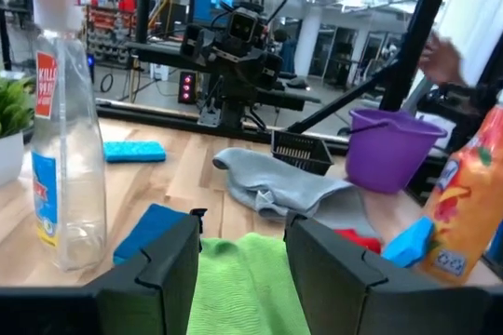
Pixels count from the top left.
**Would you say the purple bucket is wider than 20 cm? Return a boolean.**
False

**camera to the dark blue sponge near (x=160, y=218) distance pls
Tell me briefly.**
It's 36.3 cm away.

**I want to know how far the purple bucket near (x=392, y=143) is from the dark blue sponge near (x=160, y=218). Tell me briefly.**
About 39.3 cm.

